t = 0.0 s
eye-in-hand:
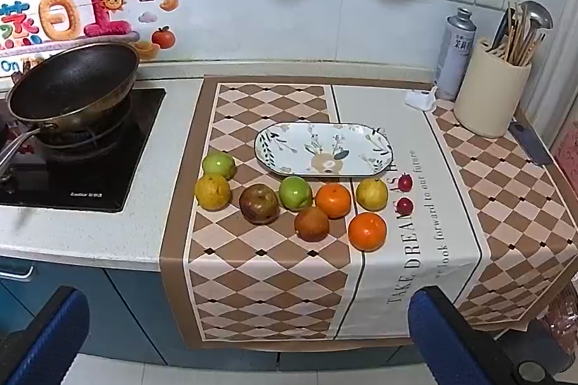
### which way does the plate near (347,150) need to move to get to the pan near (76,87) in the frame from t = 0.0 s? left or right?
Left.

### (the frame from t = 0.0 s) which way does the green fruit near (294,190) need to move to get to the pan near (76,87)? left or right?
Left.

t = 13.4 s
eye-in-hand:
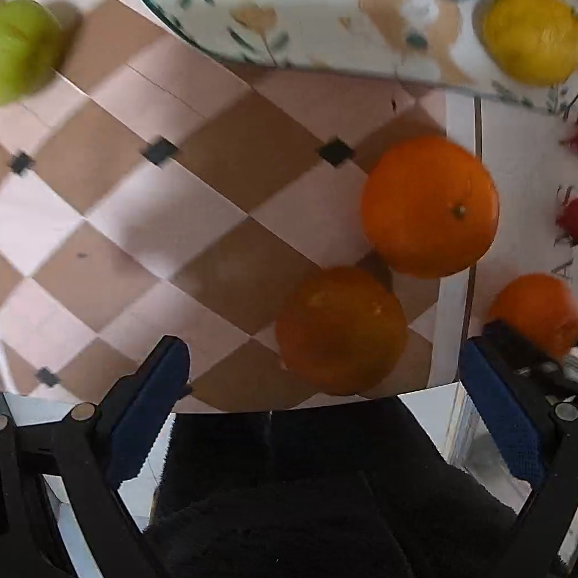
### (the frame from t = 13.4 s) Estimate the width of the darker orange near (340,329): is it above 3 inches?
No.

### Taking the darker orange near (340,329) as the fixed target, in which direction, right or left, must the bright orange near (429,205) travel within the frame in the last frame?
Left.

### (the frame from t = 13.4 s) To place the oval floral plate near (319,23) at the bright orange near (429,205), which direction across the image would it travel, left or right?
Right.

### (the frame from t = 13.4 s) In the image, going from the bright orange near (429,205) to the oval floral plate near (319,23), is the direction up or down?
Up.

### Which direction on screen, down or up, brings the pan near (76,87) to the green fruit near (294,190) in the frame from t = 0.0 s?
Down.

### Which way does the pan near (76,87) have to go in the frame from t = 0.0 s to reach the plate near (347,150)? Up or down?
Down.

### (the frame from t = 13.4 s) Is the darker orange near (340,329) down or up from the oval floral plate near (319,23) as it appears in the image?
Down.

